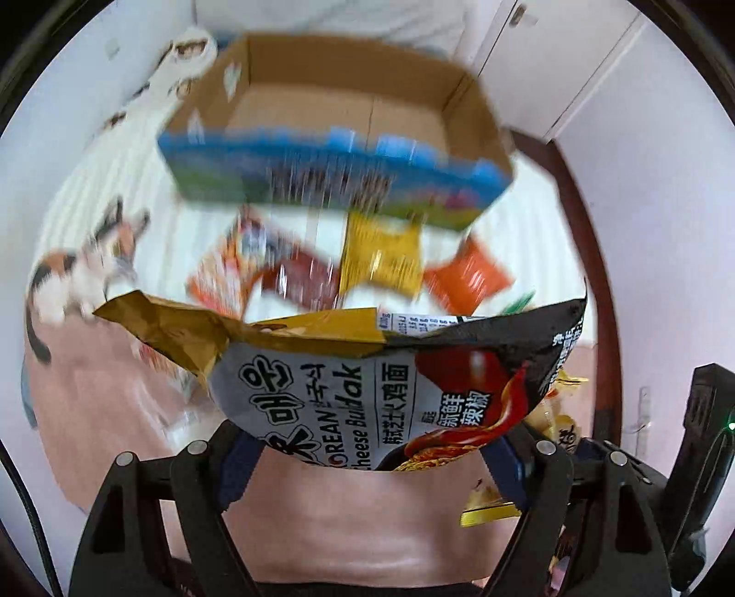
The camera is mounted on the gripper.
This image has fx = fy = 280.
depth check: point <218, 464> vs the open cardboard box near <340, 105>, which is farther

Farther: the open cardboard box near <340, 105>

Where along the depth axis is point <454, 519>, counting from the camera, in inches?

Around 9.7 in.

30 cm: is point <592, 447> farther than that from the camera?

No

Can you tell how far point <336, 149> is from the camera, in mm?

Somewhere near 199 mm.

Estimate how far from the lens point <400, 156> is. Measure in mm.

Looks like 207 mm.

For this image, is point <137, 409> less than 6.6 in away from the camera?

No

